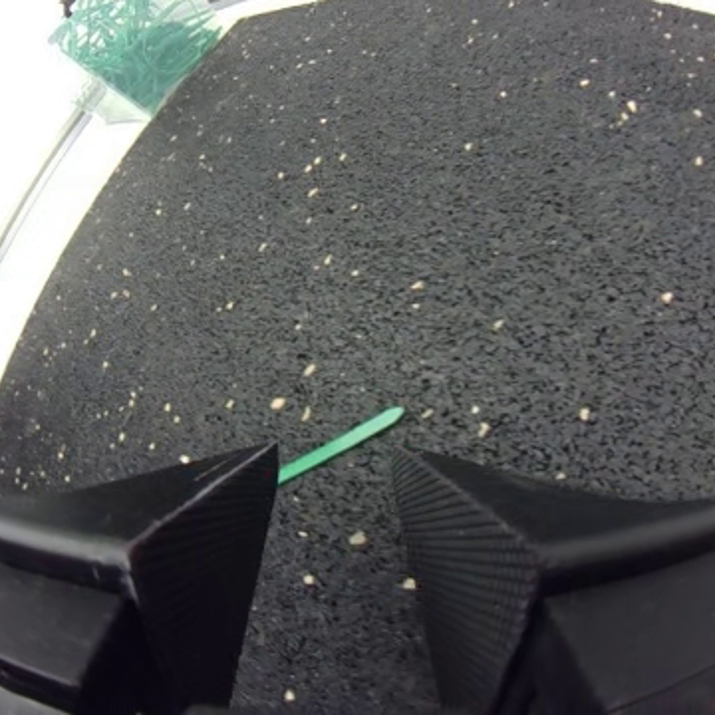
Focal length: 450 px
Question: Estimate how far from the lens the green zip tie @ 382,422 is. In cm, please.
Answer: Somewhere near 16.2 centimeters.

